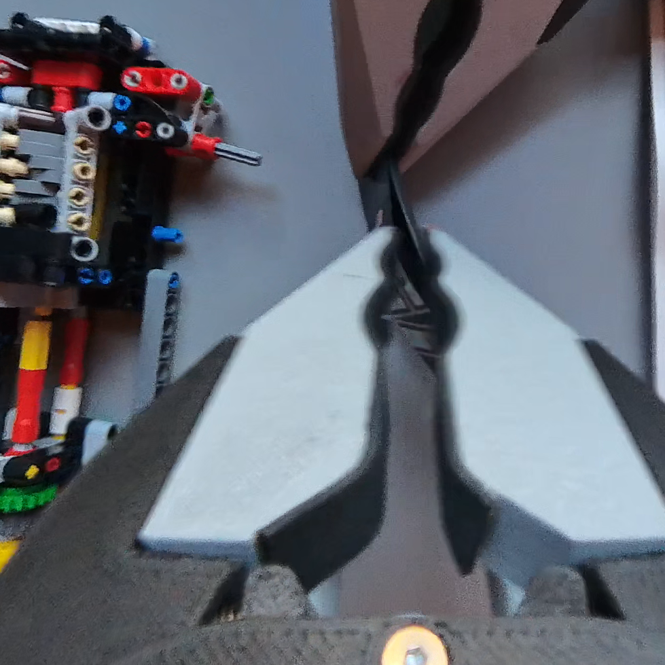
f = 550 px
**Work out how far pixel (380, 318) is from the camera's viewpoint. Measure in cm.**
about 10.8 centimeters

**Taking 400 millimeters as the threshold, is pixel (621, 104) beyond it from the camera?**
no

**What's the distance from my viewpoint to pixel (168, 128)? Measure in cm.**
about 17.8 centimeters

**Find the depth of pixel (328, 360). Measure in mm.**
about 93 millimeters

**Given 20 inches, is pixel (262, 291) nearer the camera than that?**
yes

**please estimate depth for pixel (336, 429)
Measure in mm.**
about 80 millimeters

